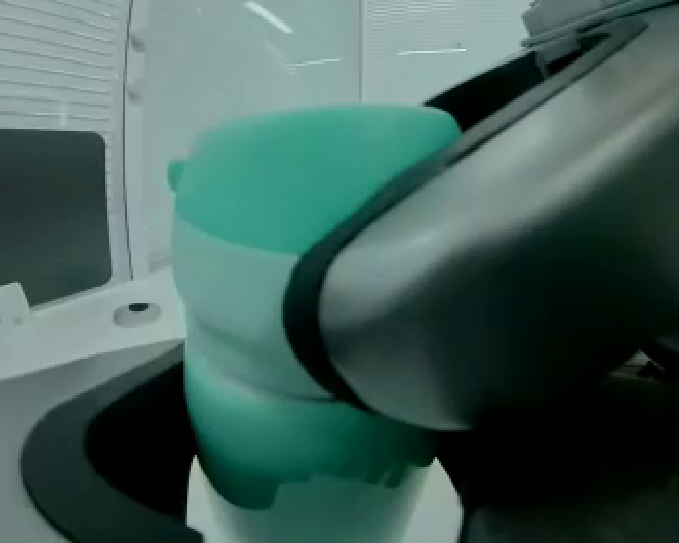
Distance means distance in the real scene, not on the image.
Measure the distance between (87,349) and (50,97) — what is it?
350mm

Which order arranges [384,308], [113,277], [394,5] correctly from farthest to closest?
1. [394,5]
2. [113,277]
3. [384,308]

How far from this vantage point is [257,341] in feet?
0.186

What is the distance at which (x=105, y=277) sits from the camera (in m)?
0.430

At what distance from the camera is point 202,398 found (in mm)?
69

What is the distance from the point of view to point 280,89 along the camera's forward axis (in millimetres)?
794

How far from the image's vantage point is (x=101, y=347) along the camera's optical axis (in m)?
0.317

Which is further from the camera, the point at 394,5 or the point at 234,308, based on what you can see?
the point at 394,5

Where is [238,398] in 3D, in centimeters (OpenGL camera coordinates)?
(-2.1, -2.8, -6.4)

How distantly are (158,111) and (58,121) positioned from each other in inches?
7.65

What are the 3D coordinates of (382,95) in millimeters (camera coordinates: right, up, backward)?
(234, 886, -1398)

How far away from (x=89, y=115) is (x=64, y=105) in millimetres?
43

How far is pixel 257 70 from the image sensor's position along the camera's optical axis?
68.4 centimetres

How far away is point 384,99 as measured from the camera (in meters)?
1.402

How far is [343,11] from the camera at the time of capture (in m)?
1.083

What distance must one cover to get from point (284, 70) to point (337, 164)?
3.143ft

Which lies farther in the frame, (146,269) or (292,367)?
(146,269)

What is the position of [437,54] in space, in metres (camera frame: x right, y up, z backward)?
(0.505, 1.027, -1.230)

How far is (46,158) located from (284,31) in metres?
0.779

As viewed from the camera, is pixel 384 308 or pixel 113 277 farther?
pixel 113 277

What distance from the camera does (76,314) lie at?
14.24 inches

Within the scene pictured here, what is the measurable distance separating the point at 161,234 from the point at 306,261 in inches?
23.98

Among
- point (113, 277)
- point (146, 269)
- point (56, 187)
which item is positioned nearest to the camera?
point (56, 187)
